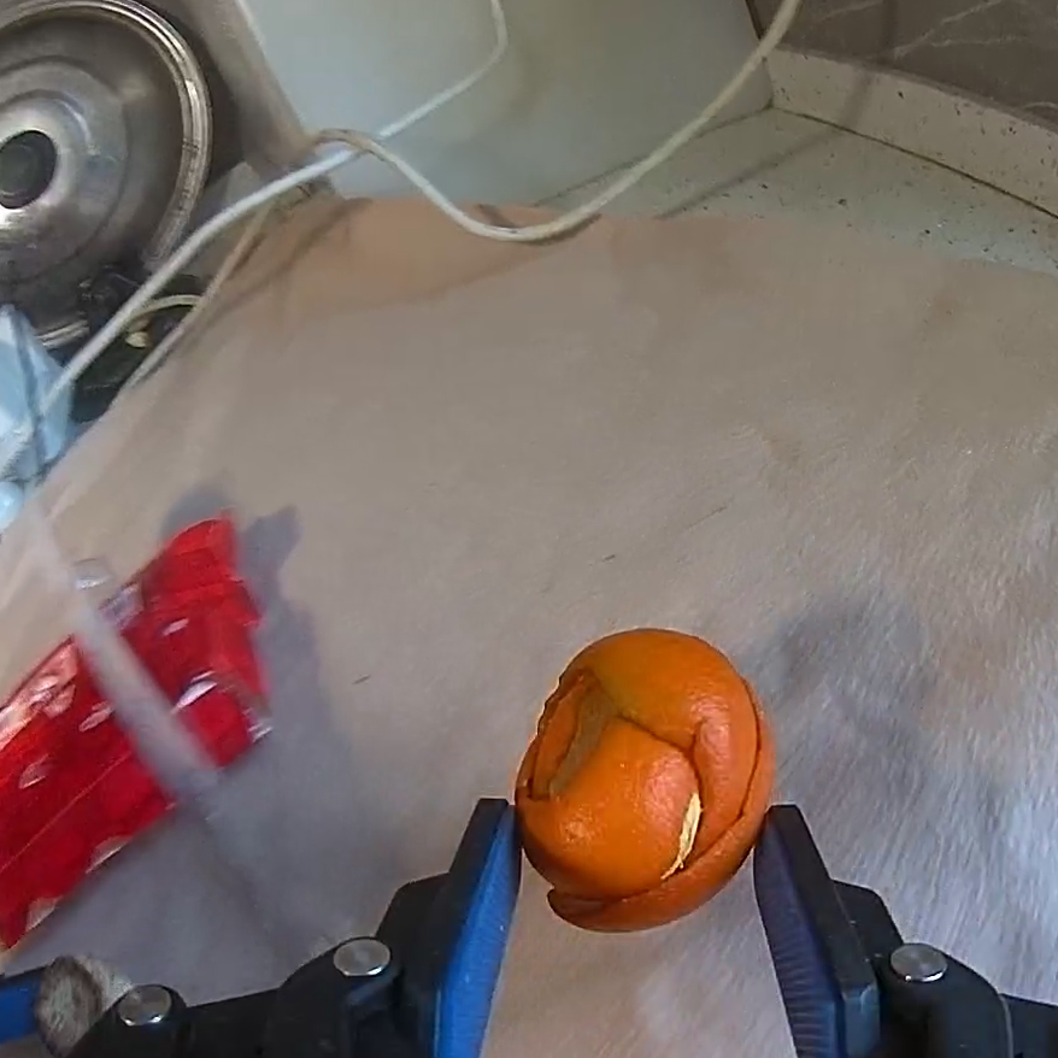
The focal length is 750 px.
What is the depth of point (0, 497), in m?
0.29
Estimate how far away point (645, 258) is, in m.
0.29
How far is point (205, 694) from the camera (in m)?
0.19
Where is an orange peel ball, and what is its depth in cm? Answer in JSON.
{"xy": [645, 780], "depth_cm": 11.0}
